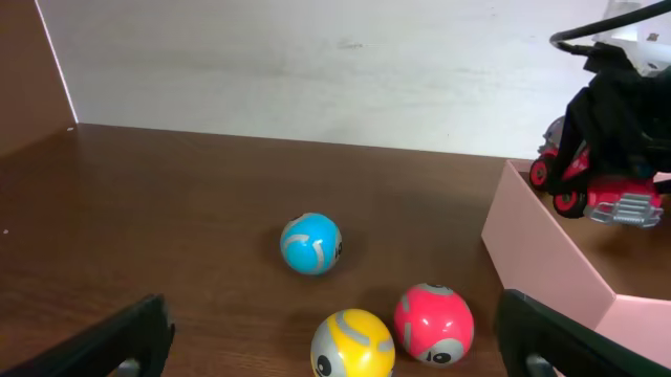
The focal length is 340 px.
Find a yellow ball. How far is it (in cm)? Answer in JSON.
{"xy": [352, 352], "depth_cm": 21.8}
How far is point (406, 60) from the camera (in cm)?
56.0
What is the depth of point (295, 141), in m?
0.642
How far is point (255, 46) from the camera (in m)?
0.574
